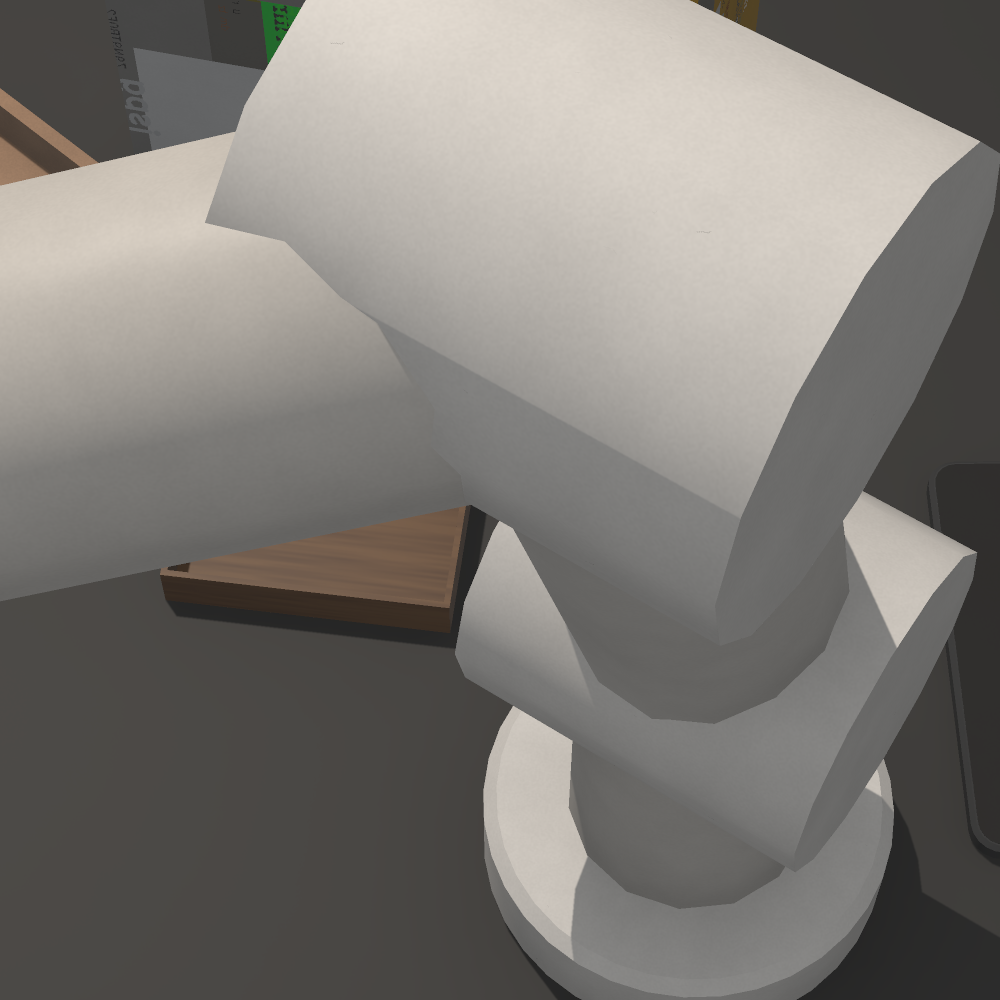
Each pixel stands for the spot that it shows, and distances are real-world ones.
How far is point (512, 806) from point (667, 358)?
40.0cm

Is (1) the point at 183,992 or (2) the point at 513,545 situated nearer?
(2) the point at 513,545

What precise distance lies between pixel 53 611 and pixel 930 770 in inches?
11.48

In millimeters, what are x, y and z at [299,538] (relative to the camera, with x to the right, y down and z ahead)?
(-35, 7, 452)

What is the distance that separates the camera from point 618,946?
0.754 meters

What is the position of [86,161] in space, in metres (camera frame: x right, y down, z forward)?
(-0.148, -0.121, 0.921)

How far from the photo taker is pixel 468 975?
78.6 centimetres

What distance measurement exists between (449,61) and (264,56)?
17.52 inches

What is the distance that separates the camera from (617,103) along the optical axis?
405 mm

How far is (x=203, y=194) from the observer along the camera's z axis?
42.8 centimetres

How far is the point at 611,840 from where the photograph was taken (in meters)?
0.744

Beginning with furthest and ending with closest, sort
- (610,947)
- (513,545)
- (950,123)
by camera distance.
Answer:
(950,123)
(610,947)
(513,545)

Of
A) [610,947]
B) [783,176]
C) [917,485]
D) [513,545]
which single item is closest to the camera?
[783,176]

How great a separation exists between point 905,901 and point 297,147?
1.489 ft

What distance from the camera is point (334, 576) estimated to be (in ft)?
2.806

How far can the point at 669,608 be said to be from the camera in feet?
1.407

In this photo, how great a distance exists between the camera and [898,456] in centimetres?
88.3

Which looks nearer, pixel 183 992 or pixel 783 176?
pixel 783 176

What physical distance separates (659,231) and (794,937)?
0.402 metres

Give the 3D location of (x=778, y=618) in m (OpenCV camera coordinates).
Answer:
(0.062, 0.026, 0.569)

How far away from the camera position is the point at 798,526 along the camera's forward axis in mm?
439

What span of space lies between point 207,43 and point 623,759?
0.308m

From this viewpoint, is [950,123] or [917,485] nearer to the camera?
[917,485]
